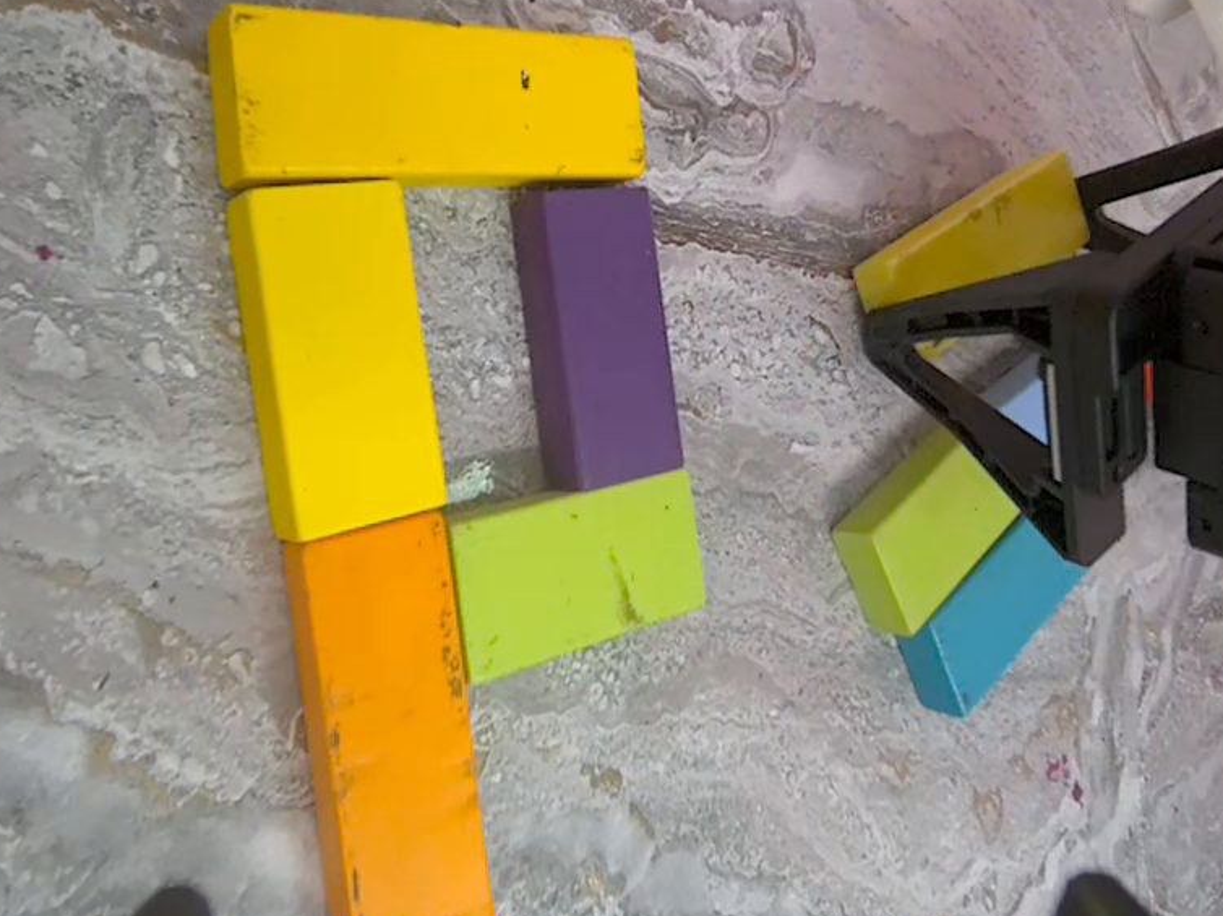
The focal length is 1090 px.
will need to grip the purple block at pixel <591, 336>, how wide is it 0.031 metres
Who's closer to the camera, the purple block at pixel <591, 336> or the yellow block at pixel <974, 234>? the purple block
How much distance lies between the purple block at pixel <591, 336> and the yellow block at pixel <974, 234>, point to point? 0.134 metres
